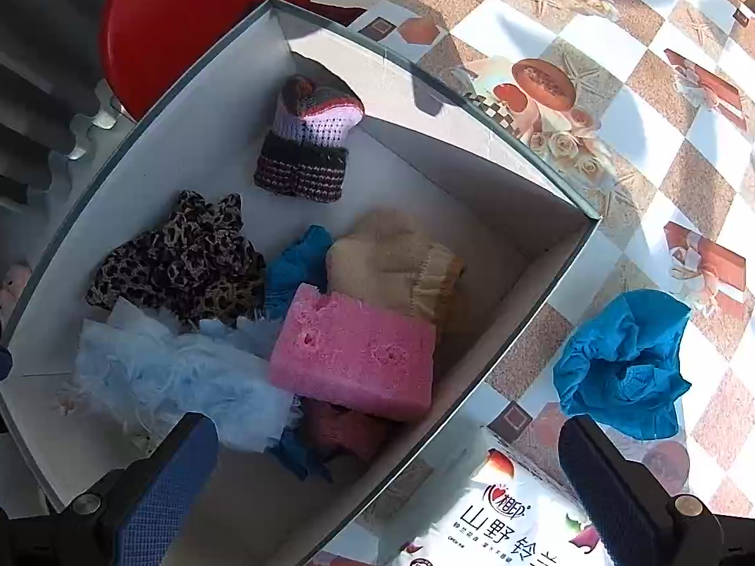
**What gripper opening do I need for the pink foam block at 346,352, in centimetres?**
I'd say 4.7 cm.

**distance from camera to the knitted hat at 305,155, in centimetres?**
Depth: 21.8 cm.

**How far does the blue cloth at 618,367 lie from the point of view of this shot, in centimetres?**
Around 21.3 cm.

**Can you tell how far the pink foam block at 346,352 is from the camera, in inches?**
6.9 in or so.

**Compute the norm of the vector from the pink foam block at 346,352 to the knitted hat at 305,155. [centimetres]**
I get 11.5 cm.

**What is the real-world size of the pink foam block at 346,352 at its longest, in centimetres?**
About 6.9 cm.

